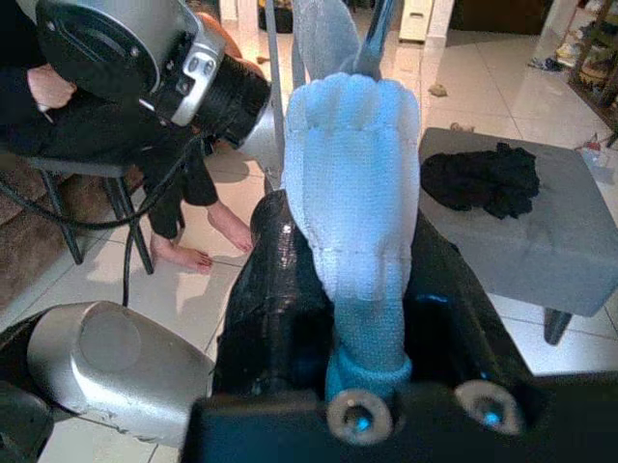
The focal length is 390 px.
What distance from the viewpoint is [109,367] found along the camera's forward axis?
0.28 meters

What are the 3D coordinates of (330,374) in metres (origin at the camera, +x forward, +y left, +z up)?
(0.060, -0.003, -0.023)

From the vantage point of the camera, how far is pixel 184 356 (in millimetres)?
337

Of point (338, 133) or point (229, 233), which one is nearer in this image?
point (338, 133)

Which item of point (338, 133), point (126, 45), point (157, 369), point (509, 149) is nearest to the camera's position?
point (338, 133)

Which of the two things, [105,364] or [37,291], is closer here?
[105,364]

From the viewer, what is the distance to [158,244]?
1116 millimetres

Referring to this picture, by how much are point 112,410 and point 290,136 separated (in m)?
0.30

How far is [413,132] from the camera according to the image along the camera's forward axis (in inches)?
2.53

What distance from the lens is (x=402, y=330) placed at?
2.37 inches

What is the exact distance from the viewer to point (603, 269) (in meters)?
0.84

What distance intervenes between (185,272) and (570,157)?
116.6cm

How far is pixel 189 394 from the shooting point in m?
0.33

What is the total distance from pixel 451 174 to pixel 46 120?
952 mm

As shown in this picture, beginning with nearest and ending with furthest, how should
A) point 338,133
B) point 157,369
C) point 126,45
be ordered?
1. point 338,133
2. point 126,45
3. point 157,369

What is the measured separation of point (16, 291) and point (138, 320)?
3.169 ft

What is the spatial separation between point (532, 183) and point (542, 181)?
135mm

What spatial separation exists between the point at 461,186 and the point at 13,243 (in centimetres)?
114.1

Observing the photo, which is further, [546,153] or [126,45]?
[546,153]

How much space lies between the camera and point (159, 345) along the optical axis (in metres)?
0.32

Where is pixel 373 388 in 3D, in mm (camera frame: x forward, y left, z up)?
(57, -9, -24)

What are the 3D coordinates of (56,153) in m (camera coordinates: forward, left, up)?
(0.901, 0.599, 0.172)

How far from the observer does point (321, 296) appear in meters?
0.06
